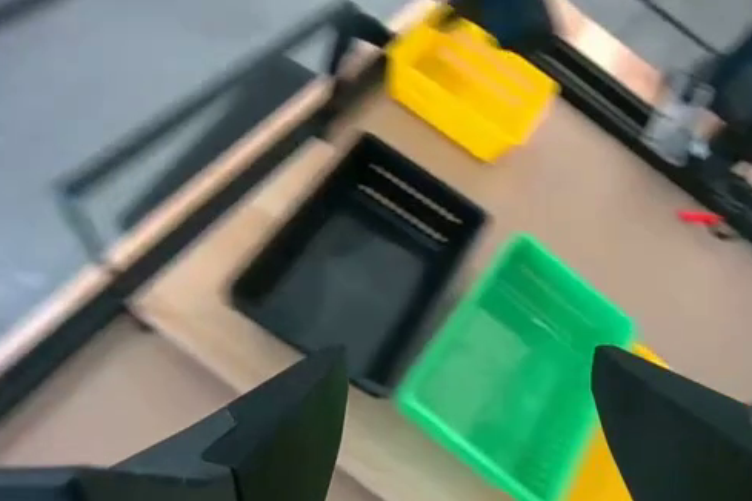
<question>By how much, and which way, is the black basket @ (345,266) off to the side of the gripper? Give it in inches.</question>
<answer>Taken left-right from the claw, the black basket @ (345,266) is located 3 in to the left.</answer>
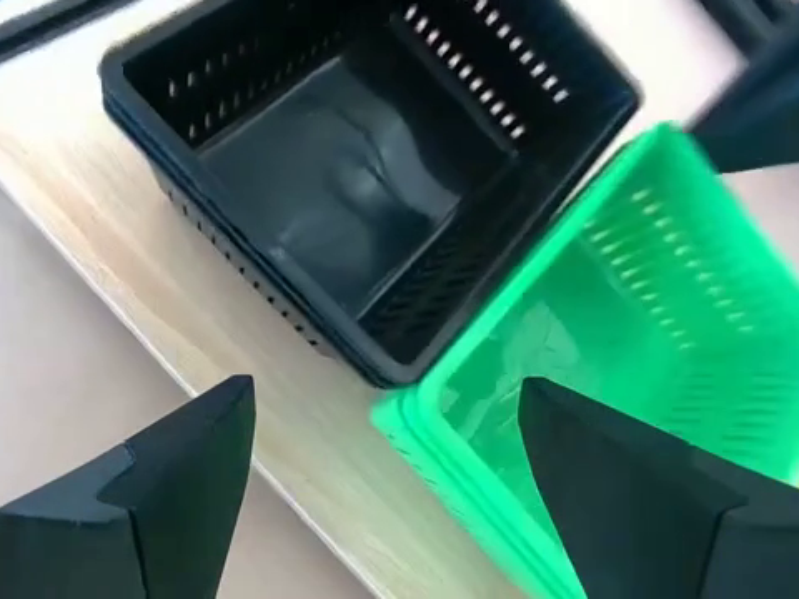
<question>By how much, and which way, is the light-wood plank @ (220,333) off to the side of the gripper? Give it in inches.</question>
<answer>Taken left-right from the claw, the light-wood plank @ (220,333) is located 2 in to the left.</answer>
